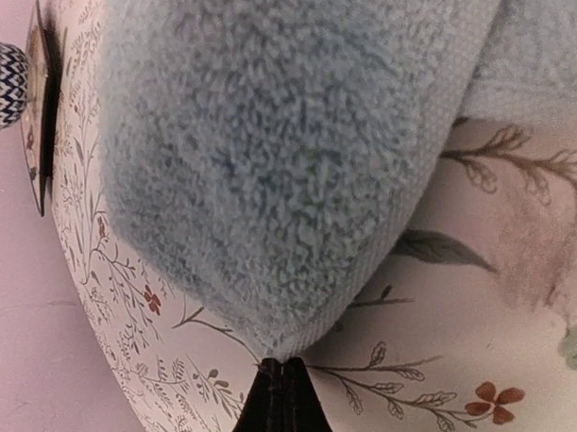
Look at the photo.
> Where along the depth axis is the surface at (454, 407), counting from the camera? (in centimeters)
About 6.6 cm.
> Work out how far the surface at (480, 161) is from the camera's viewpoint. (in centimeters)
About 5.5 cm.
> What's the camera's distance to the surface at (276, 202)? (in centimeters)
About 7.3 cm.
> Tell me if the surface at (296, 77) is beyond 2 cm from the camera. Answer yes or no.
Yes.
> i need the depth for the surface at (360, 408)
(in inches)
About 3.4 in.
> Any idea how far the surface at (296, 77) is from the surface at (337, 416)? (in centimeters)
About 10.2 cm.
